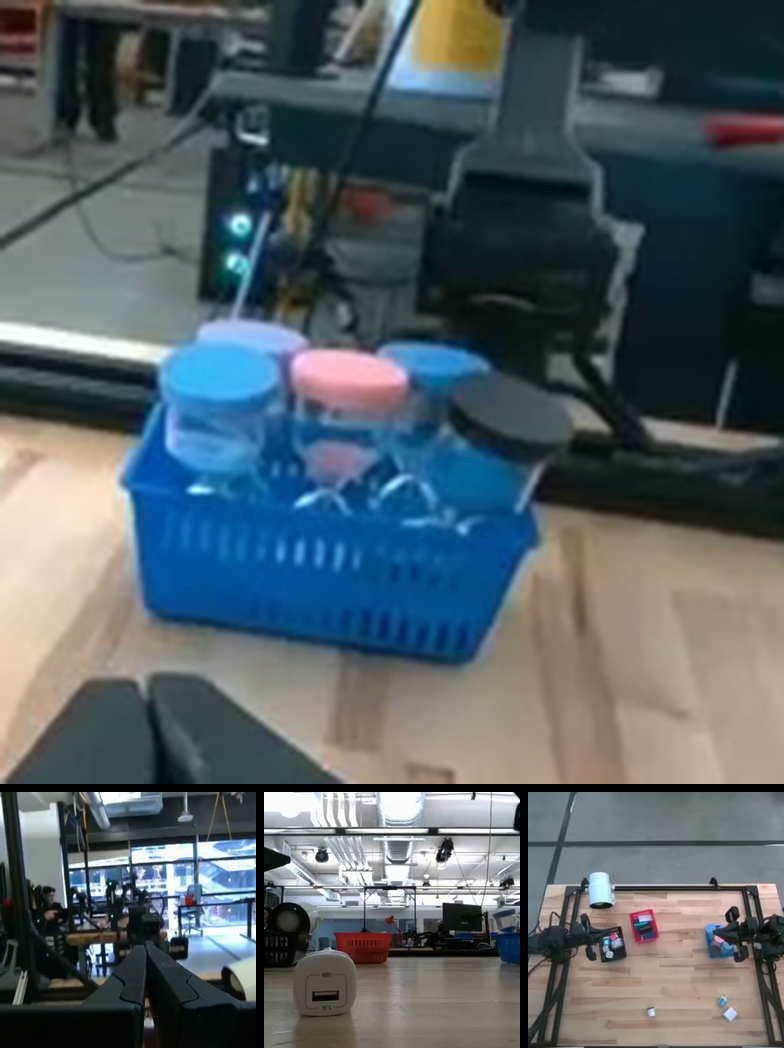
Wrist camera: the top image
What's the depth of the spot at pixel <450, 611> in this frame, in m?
0.551

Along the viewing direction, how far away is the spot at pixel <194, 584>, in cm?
54.8

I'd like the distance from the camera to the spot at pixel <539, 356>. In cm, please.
74.6

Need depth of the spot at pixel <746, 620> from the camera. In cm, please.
65.2

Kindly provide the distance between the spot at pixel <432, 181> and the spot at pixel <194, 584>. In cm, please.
60.1

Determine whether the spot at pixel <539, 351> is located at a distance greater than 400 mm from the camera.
yes

